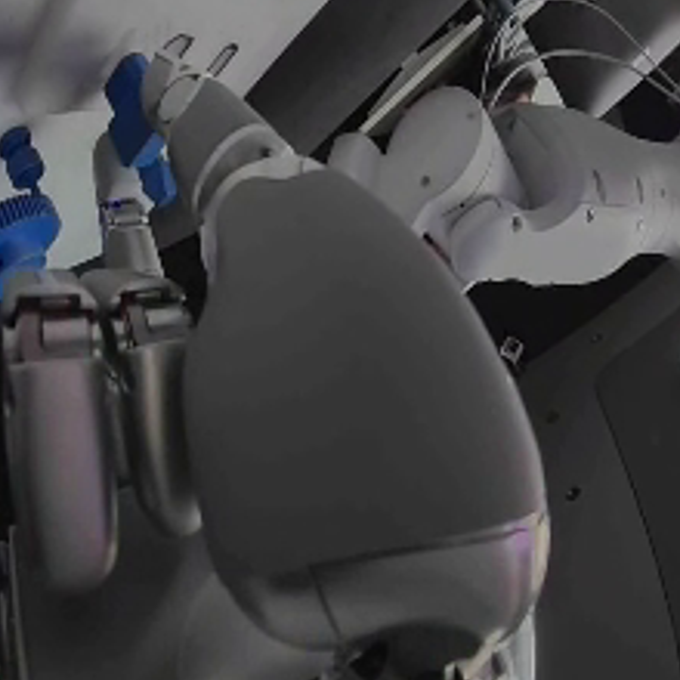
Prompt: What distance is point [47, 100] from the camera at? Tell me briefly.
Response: Somewhere near 0.10 m.

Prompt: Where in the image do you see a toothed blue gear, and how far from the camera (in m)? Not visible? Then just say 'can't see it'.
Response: [4, 248], 0.14 m

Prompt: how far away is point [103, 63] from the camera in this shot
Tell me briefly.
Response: The depth is 0.11 m.

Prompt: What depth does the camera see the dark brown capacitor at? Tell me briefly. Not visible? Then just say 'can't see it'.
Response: can't see it

